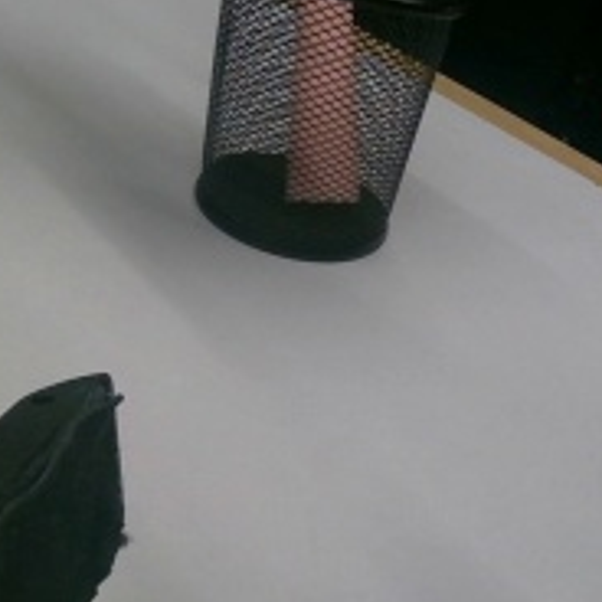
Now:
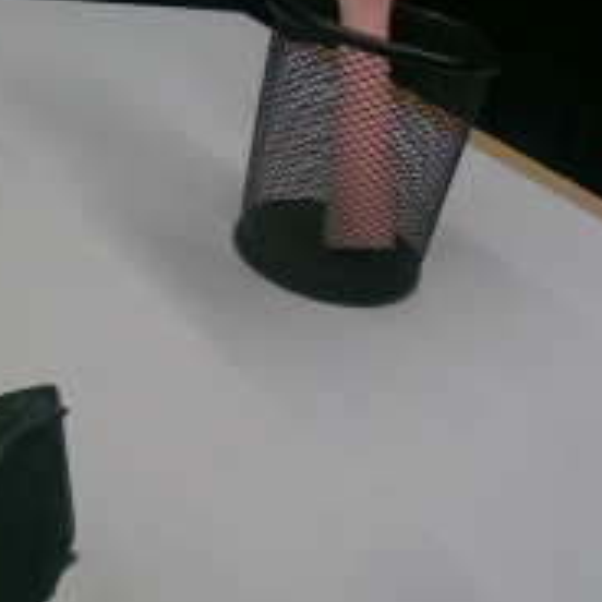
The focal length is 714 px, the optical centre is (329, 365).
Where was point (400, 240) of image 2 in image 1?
[368, 194]
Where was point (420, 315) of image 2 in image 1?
[390, 273]
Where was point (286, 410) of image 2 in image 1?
[242, 373]
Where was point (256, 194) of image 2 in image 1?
[216, 146]
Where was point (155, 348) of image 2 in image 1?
[106, 309]
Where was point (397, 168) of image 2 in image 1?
[362, 118]
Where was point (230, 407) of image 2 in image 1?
[183, 370]
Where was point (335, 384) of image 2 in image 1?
[296, 346]
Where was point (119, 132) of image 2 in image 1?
[81, 85]
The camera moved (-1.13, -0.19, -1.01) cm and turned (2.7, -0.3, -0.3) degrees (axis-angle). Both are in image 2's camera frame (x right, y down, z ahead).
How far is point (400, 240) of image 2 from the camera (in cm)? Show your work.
Same point in image 1: (368, 194)
Lens distortion: small
Corrected for the turn = (368, 194) rotated by (-2.7, 0.3, 0.3) degrees = (372, 229)
Shift in x = 372 - 400 = -28 px
Pixels from centre = 372 - 329 = 43 px
Depth = (focal length × move right - pixels from centre × move ahead) / shift = (714 × (-1.13) - 43 × (-1.01)) / (-28) = (-806.82 - (-43.43)) / (-28) = -763.39 / (-28) = 27.3 cm
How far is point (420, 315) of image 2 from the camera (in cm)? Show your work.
Same point in image 1: (390, 273)
Lens distortion: small
Corrected for the turn = (390, 273) rotated by (-2.7, 0.3, 0.3) degrees = (394, 307)
Shift in x = 394 - 420 = -26 px
Pixels from centre = 394 - 329 = 65 px
Depth = (focal length × move right - pixels from centre × move ahead) / shift = (714 × (-1.13) - 65 × (-1.01)) / (-26) = (-806.82 - (-65.65)) / (-26) = -741.17 / (-26) = 28.5 cm
